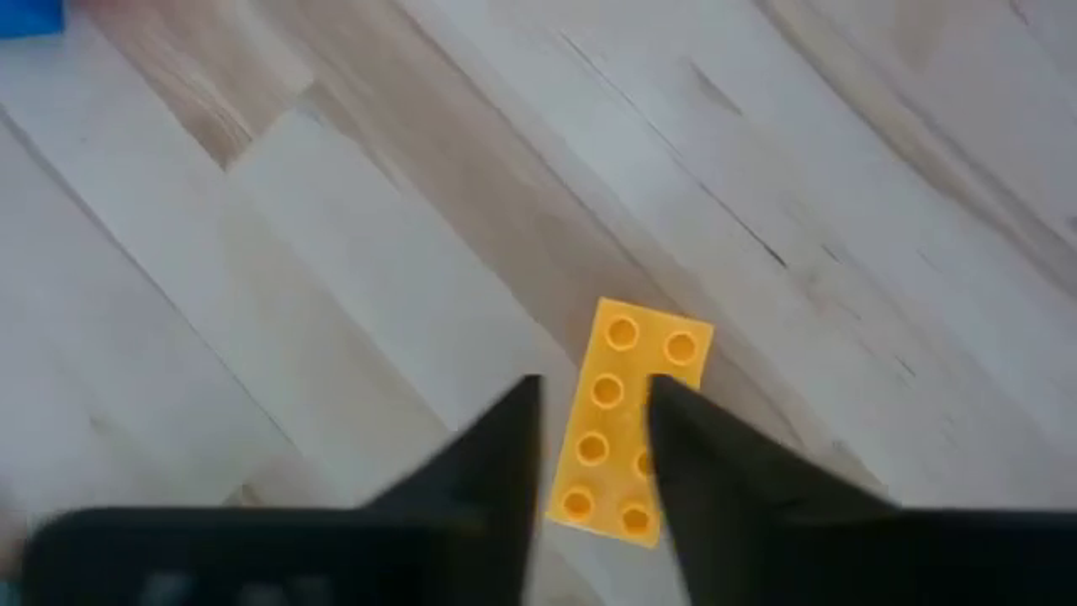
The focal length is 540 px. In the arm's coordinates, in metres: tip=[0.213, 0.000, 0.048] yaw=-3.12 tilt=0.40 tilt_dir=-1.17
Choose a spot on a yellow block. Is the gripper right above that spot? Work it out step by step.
Yellow block: at (648, 342)
Where the gripper would land: (606, 375)
Offset right in the picture ≈ 0.011 m
Offset up in the picture ≈ 0.009 m
Picture right, in the arm's axes = (cos(yaw), sin(yaw)) = (cos(-3.12), sin(-3.12)) = (-1.000, -0.022)
Picture up, in the arm's axes = (-sin(yaw), cos(yaw)) = (0.022, -1.000)
Move = offset right * picture right + offset up * picture up = 0.011 * (-1.000, -0.022) + 0.009 * (0.022, -1.000) = (-0.011, -0.009) m
Target = tip + move = (0.213, 0.000) + (-0.011, -0.009) = (0.202, -0.009) m
Distance to move = sqrt((-0.011)^2 + (-0.009)^2) = 0.014 m
Lined up (within 0.02 m)? 0.014 < 0.02, so yes
